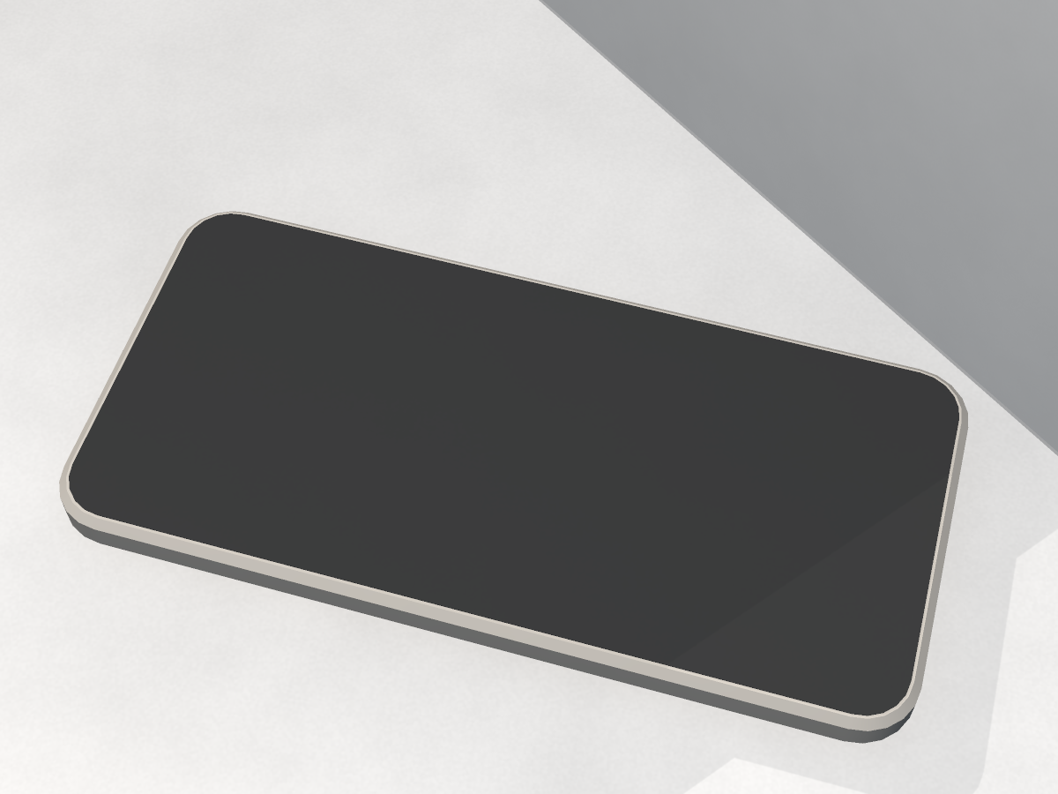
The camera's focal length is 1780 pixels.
* **closer to viewer point (204, 168) vs the phone near (533, 471):** The phone near (533, 471).
* **camera-to-point (73, 369) distance:** 33.4 cm.
* **camera range to point (597, 404):** 32.0 cm.
* **3D dist the phone near (533, 471) to point (385, 393):** 3.1 cm.
* **point (385, 393) z distance from camera:** 32.1 cm.
* **Distance (point (204, 168), point (249, 298)):** 4.2 cm.
